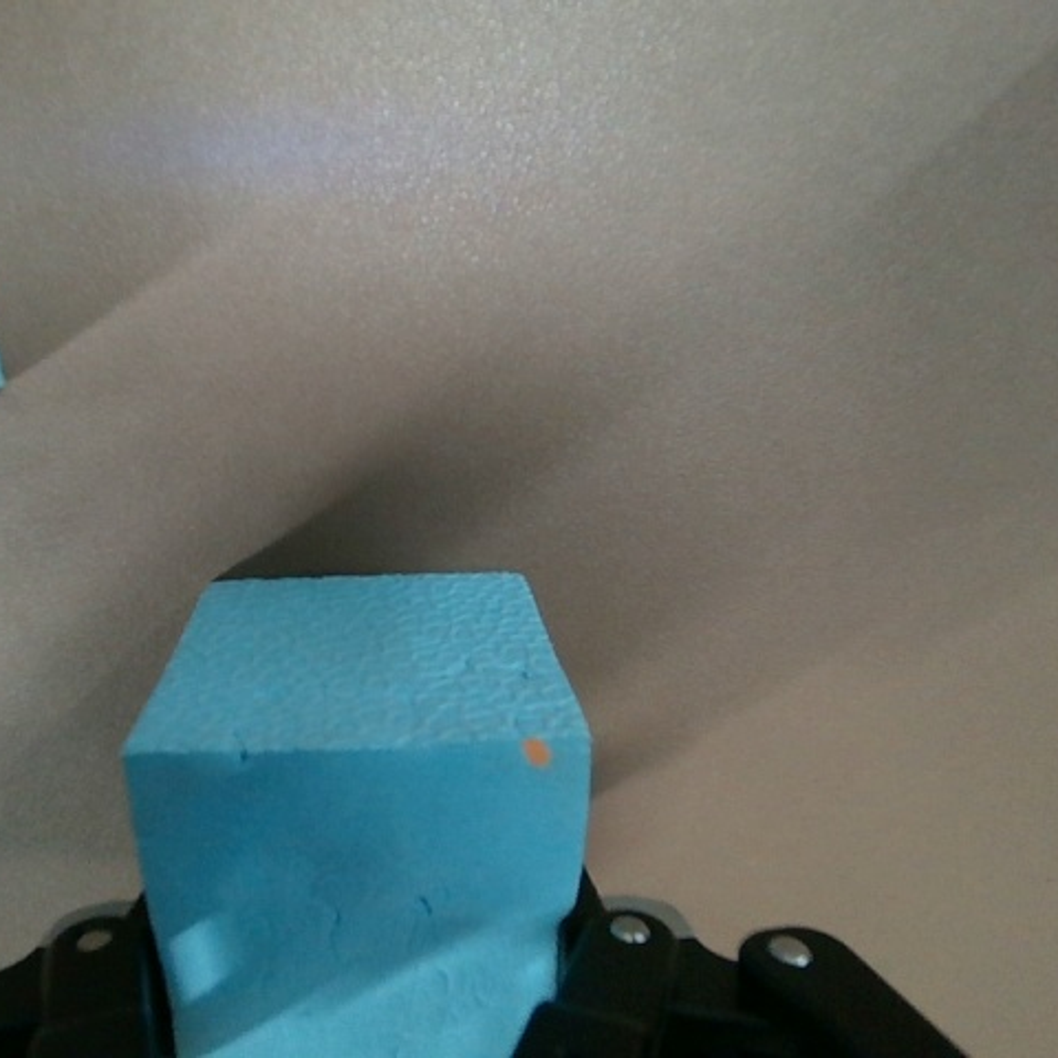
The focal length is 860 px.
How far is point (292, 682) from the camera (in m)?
0.122
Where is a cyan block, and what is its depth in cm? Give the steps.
Location: (358, 750)
Endpoints: (134, 823), (584, 813)
Apparent span = √((584 − 134)² + (823 − 813)²) = 450 px
Actual span ≈ 5.8 cm
Distance from the camera = focal length × actual span ÷ apparent span = 860 × 5.8 ÷ 450 = 11.1 cm
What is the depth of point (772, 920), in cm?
19.2
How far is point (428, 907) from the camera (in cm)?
11.6
